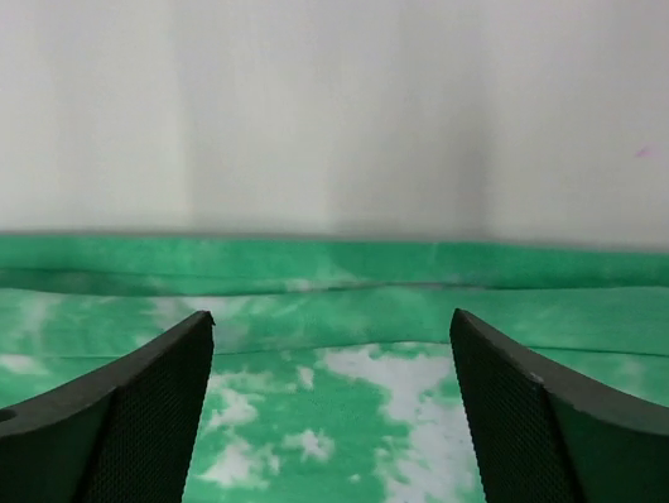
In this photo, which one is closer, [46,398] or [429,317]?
[46,398]

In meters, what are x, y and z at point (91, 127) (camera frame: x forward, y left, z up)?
(0.235, 0.116, 0.060)

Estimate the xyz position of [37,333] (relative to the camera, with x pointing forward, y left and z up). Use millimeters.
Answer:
(213, 129, -35)

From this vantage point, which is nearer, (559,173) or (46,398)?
(46,398)

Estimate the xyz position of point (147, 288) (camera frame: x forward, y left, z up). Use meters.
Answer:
(0.230, 0.087, -0.017)

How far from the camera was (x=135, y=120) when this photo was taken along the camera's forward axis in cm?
23.1

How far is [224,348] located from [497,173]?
0.450ft

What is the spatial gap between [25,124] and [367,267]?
7.22 inches

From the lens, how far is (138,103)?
0.230 m

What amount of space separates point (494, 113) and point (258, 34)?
108 mm

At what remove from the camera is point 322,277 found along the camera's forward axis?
212 mm

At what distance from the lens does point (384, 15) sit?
0.679ft

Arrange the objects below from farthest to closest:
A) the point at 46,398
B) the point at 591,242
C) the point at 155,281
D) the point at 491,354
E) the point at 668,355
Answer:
1. the point at 155,281
2. the point at 591,242
3. the point at 668,355
4. the point at 491,354
5. the point at 46,398

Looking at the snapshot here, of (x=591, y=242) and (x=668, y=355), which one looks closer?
(x=668, y=355)

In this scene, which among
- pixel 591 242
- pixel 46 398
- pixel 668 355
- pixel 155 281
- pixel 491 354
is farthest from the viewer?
pixel 155 281

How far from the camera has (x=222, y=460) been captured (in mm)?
212

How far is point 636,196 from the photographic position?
0.632 ft

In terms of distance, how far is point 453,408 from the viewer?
0.191 meters

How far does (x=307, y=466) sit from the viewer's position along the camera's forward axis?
205 mm

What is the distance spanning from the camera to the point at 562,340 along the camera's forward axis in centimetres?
17.4

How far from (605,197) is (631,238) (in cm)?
1.9

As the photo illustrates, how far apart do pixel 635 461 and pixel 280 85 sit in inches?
7.69

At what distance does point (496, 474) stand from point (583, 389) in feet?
0.118
